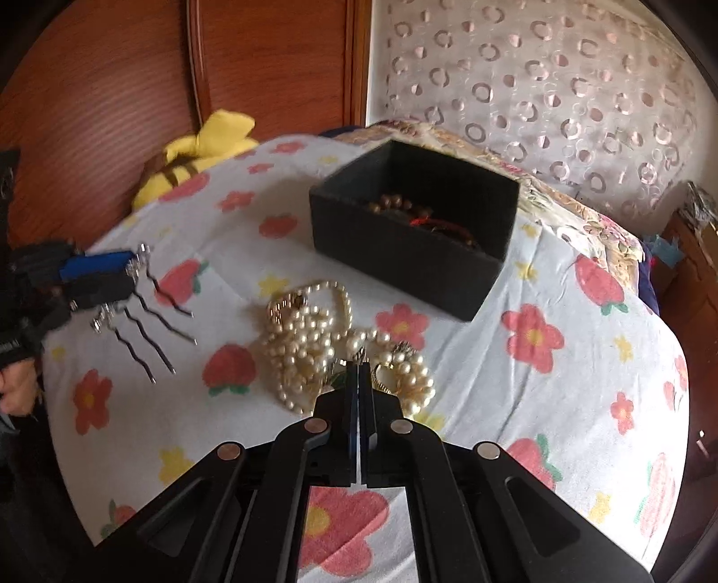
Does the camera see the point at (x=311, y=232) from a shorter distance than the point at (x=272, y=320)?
no

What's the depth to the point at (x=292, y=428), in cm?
Maybe 7.7 centimetres.

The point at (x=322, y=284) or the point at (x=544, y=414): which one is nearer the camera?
The point at (x=544, y=414) is closest.

